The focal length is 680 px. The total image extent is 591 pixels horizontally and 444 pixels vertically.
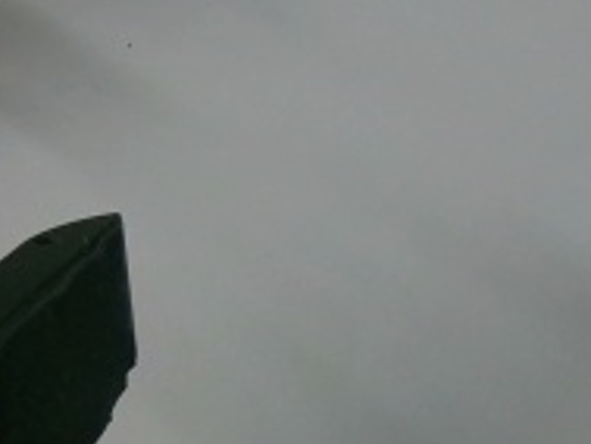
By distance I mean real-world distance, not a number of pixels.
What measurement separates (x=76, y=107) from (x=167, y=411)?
0.407 ft

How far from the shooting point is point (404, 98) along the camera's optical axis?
0.232 metres

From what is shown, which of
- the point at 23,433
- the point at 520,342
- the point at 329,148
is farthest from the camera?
the point at 329,148

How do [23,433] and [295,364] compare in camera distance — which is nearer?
[23,433]

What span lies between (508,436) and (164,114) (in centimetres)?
15.8

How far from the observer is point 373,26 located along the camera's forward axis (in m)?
0.253

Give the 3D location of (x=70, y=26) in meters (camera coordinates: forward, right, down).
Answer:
(0.284, -0.090, -0.080)

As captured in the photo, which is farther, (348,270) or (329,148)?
(329,148)

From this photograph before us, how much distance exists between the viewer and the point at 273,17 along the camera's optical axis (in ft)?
0.871

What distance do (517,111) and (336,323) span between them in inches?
3.72

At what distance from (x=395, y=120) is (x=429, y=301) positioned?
68mm

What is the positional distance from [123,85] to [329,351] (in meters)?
0.133

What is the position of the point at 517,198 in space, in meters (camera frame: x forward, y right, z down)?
(0.203, 0.068, -0.007)

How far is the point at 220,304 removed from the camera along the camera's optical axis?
204 mm

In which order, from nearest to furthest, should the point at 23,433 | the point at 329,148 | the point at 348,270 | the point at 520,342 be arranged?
the point at 23,433, the point at 520,342, the point at 348,270, the point at 329,148

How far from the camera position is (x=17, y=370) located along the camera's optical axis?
67 millimetres

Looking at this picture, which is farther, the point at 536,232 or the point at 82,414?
the point at 536,232

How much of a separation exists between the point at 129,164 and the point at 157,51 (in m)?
0.054

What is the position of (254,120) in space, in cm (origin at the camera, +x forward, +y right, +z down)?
(24.0, -1.4, -3.6)

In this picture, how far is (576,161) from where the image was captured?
0.206 m

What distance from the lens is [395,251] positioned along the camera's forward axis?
0.663ft

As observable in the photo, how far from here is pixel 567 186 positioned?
20.2 centimetres

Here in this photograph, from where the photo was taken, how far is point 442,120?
0.224m
